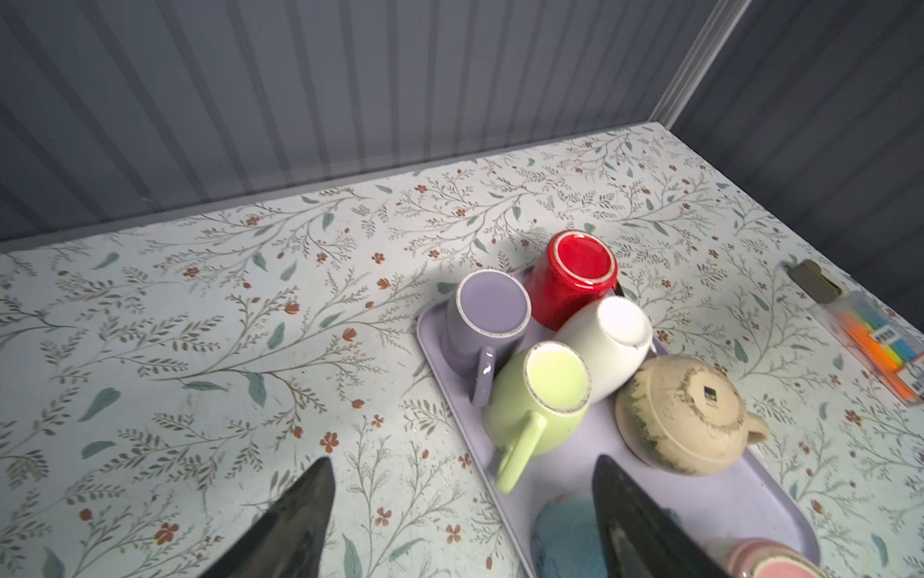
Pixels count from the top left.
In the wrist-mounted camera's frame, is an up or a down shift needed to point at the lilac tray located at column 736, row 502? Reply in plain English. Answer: It has to go down to point at the lilac tray.
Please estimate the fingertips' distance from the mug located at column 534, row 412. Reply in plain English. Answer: 7in away.
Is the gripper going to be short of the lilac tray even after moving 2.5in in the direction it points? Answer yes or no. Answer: yes
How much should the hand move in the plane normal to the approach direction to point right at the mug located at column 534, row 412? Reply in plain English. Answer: The sideways and vertical offset from the gripper's axis to the mug located at column 534, row 412 is 2in to the right and 4in down.
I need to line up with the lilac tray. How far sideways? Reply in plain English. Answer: 11in to the right, roughly.
